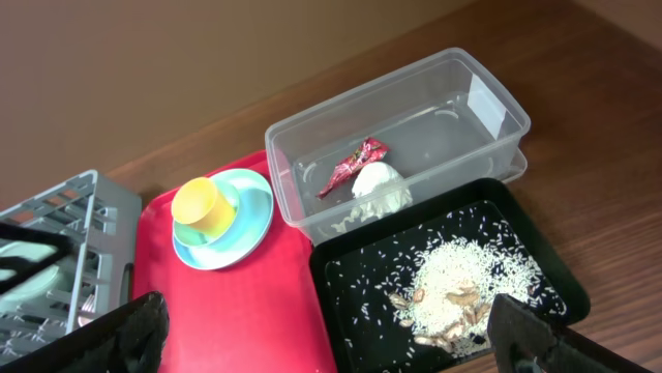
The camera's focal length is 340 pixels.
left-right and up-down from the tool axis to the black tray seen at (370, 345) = right: 5 centimetres / down: 27 centimetres
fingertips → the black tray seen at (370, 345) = 34 centimetres
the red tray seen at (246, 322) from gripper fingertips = 41 centimetres
